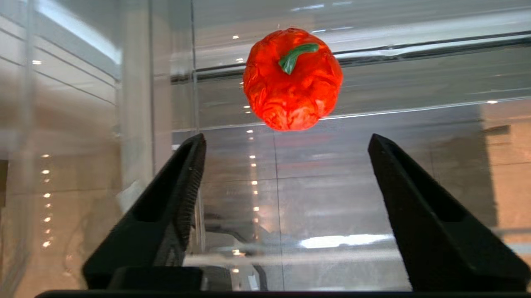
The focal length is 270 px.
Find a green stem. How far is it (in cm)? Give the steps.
Pixel: (308, 48)
Endpoints: (282, 68), (312, 43)
Size in the image = sqrt((312 - 282)^2 + (68 - 43)^2) = 39 px
Real size: about 2.6 cm
Distance = focal length * real size / size in the image = 270 * 2.6 / 39 = 18.0 cm
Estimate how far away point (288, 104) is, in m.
0.195
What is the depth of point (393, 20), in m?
0.252
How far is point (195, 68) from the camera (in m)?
0.294
